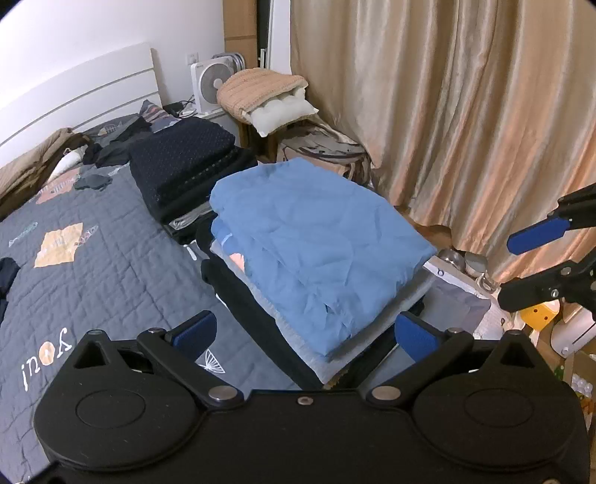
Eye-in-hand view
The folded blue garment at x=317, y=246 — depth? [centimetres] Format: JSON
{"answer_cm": 31.0}
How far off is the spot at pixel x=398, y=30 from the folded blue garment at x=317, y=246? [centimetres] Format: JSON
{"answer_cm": 102.1}
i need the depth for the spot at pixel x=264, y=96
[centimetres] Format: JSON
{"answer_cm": 122.1}
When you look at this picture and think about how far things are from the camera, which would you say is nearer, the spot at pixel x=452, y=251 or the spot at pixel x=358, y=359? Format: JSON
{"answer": "spot at pixel x=358, y=359"}
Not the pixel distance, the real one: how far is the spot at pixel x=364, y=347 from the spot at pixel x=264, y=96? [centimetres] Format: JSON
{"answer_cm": 128.1}
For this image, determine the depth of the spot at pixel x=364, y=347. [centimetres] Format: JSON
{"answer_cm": 31.2}
